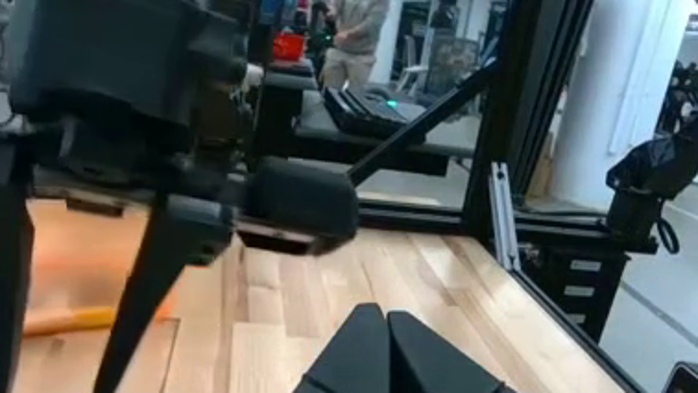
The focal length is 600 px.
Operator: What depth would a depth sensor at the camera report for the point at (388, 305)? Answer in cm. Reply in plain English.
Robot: The camera is separated from the point at (388, 305) by 55.7 cm.
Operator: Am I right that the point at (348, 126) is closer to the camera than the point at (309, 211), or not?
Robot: no
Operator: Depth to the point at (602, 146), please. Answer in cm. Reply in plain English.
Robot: From the lens, the point at (602, 146) is about 368.0 cm away.
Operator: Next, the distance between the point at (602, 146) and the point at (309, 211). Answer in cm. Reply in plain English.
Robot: A string stretched from the point at (602, 146) to the point at (309, 211) would measure 380.9 cm.
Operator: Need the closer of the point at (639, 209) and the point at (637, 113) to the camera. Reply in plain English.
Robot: When the point at (639, 209) and the point at (637, 113) are compared by distance to the camera, the closer is the point at (639, 209).
